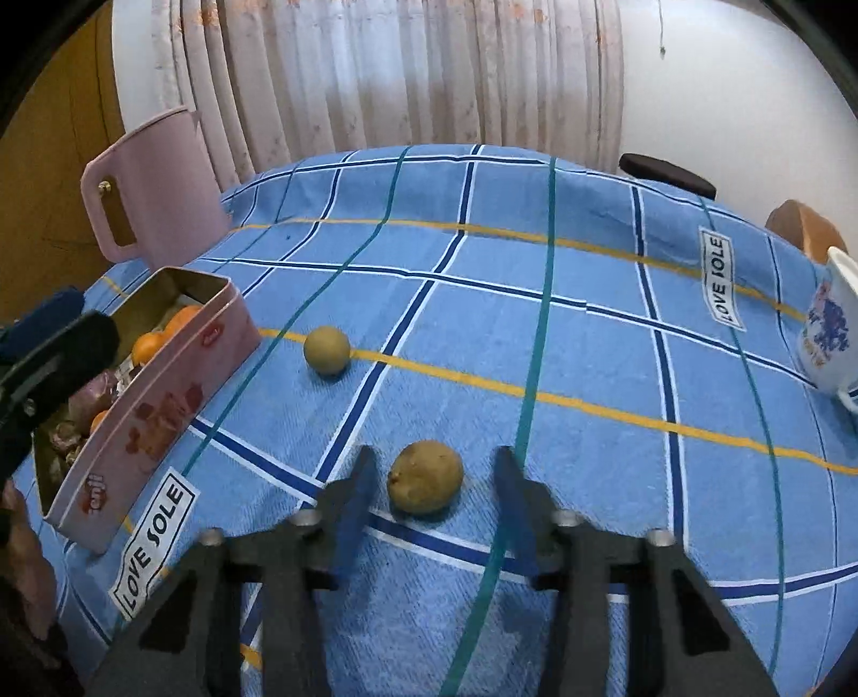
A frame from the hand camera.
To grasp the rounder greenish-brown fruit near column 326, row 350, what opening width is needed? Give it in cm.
Around 2.6cm across.
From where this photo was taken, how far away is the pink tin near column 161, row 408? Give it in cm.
13.8cm, roughly.
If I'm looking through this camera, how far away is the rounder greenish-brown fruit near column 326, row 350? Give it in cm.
That's 16.2cm.
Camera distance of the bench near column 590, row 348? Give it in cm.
16.8cm or so.
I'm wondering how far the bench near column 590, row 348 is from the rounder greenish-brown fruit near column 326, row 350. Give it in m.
Close to 0.142m.
